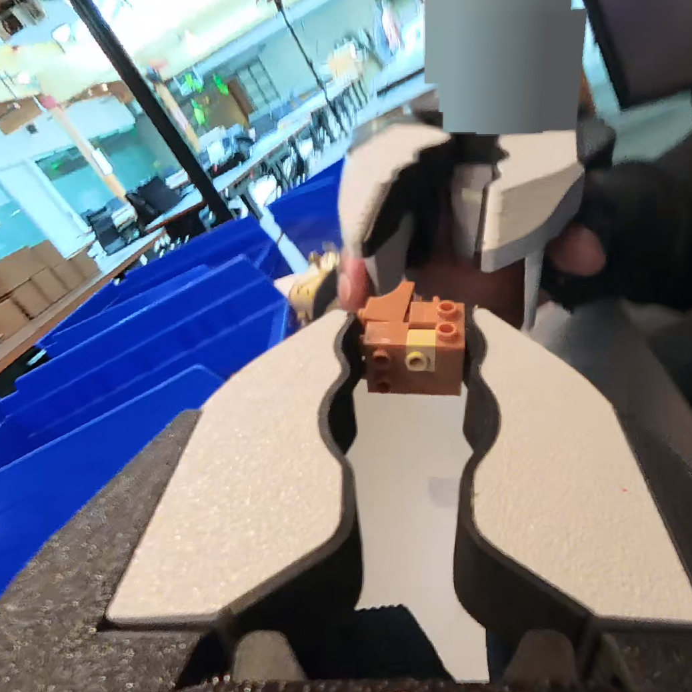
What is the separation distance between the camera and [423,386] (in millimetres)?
126

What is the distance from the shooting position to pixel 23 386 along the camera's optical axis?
0.54m

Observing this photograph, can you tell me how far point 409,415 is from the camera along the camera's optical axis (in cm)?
34.6

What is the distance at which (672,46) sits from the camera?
0.69 m

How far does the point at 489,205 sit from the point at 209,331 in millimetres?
417

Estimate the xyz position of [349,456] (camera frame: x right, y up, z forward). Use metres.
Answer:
(0.005, -0.072, 0.345)

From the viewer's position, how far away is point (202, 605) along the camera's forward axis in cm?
6.5

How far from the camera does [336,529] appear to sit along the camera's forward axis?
72 mm

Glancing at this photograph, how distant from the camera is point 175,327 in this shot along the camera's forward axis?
517 millimetres

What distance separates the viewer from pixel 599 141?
17.0 cm

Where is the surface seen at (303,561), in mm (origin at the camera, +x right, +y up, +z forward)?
(-5, -27, 68)

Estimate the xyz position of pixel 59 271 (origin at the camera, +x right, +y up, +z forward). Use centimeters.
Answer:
(-138.5, 35.9, 287.7)

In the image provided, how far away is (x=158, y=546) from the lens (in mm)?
73
